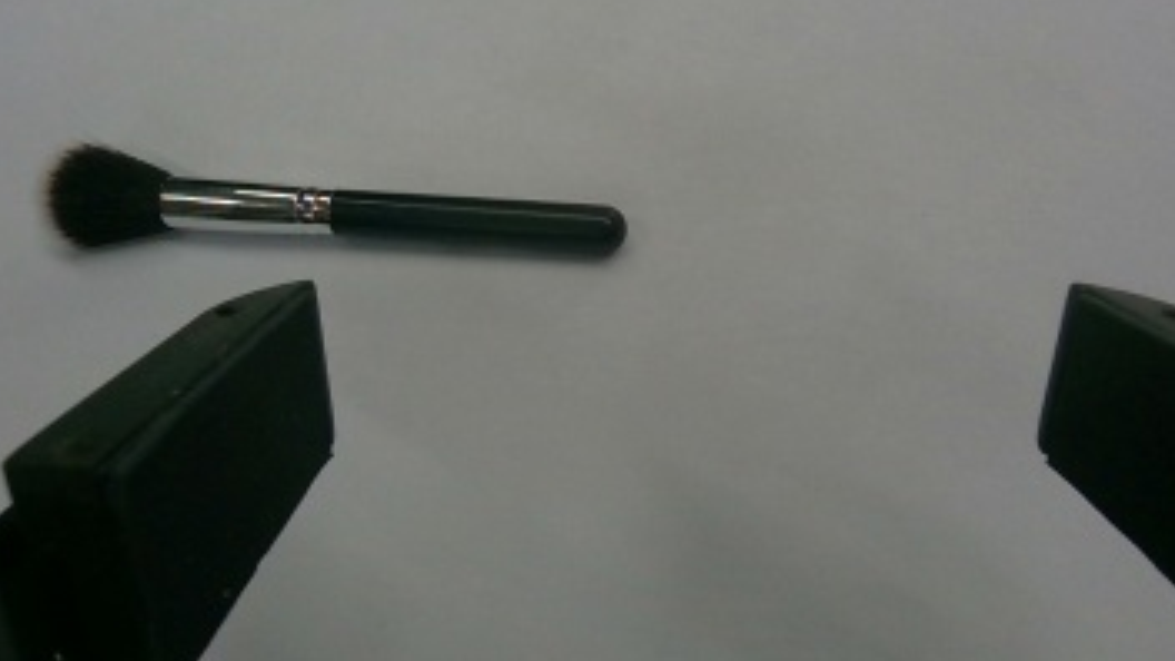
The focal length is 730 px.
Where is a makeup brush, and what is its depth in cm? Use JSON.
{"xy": [121, 198], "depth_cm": 18.6}
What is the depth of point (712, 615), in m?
0.146
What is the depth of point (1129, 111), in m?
0.200
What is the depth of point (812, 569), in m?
0.149
